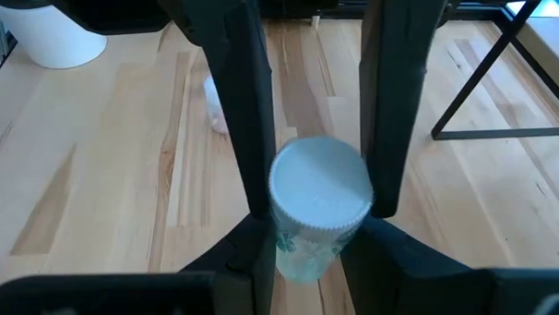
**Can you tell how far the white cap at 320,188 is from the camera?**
Around 2.9 inches.

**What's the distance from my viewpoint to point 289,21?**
Close to 18.4 inches.

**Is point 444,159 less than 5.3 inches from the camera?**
no

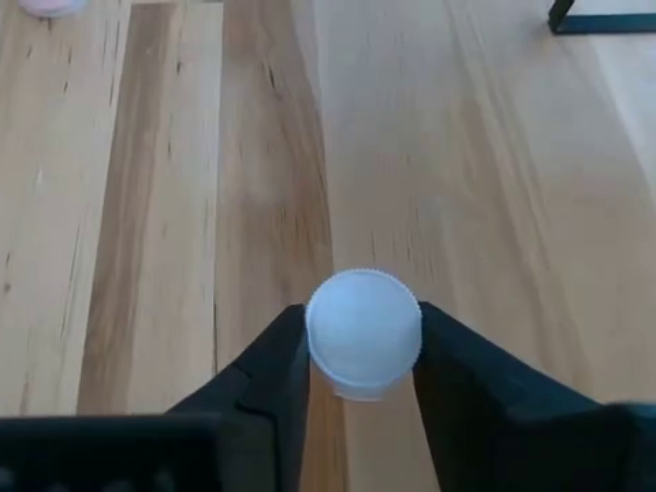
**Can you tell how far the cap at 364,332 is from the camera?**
Around 3.7 inches.

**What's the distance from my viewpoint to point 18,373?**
Close to 5.7 inches.

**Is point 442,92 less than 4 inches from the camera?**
no

